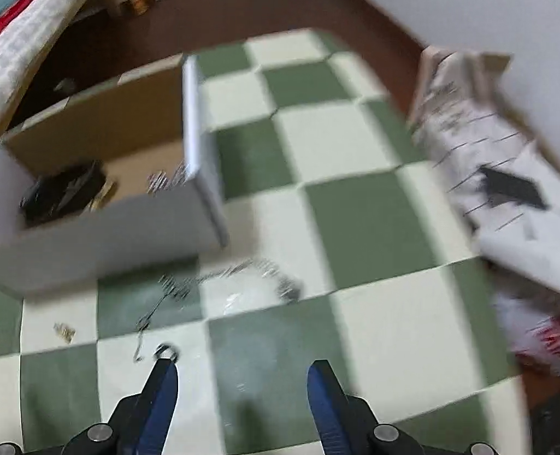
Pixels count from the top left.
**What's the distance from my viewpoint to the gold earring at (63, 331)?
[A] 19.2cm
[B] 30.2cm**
[A] 19.2cm

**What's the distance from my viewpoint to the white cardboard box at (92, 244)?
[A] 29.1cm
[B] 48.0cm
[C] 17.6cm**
[C] 17.6cm

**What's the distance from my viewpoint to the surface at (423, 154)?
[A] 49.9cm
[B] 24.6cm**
[B] 24.6cm

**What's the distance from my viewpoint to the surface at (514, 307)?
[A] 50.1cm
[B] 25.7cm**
[A] 50.1cm

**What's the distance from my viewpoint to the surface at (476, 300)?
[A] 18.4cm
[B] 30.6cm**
[A] 18.4cm

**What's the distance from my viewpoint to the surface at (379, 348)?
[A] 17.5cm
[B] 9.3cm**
[A] 17.5cm

